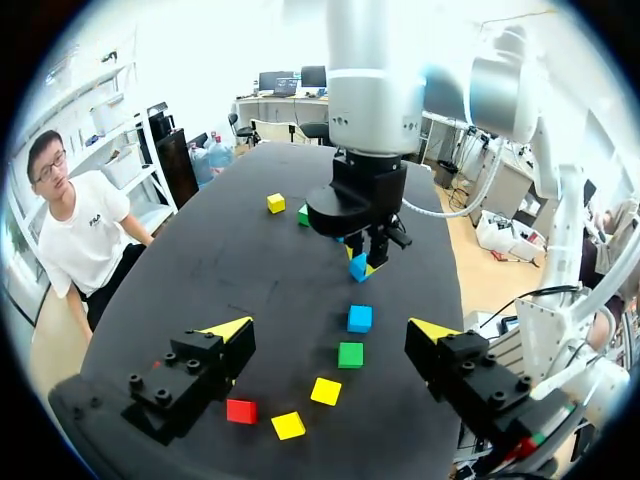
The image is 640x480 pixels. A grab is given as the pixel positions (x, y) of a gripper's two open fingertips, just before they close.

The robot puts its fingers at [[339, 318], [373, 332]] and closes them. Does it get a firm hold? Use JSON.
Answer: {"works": true}

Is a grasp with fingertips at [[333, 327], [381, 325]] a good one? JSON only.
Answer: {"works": true}

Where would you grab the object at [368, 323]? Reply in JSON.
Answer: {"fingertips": [[340, 320], [375, 323]]}

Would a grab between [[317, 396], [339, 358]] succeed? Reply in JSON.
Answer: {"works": false, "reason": "finger_hits_object"}

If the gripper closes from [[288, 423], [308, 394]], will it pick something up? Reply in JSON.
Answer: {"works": false, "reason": "finger_hits_object"}

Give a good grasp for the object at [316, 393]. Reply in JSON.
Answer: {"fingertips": [[306, 386], [344, 397]]}

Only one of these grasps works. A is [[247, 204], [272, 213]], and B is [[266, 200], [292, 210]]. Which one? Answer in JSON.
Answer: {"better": "B", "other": "slips"}

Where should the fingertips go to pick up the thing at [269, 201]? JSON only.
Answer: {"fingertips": [[265, 210], [286, 202]]}

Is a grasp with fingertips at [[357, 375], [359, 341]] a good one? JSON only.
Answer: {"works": true}

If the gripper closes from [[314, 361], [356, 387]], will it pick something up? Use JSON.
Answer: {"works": false, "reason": "slips"}

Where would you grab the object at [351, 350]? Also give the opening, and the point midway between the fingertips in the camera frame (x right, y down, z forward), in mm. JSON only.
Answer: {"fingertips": [[329, 357], [367, 357]], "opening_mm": 52, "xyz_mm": [26, 154, 255]}

